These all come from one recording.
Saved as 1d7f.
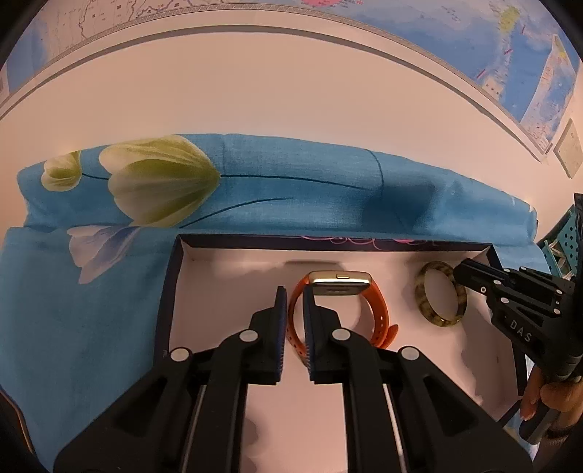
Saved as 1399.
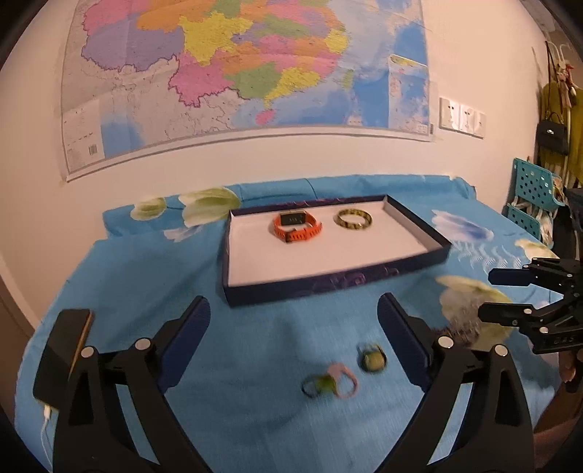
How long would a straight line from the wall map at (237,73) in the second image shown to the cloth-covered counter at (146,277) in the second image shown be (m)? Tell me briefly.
Around 0.377 m, point to point.
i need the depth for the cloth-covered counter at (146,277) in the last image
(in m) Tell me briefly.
The depth is 0.256 m.
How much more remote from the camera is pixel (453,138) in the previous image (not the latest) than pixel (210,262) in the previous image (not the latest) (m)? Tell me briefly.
Approximately 0.037 m.
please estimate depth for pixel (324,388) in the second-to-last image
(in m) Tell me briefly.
That's 0.113 m.
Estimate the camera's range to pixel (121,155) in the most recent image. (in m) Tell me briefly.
Depth: 0.342 m.
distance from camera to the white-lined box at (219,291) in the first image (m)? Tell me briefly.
About 0.136 m.
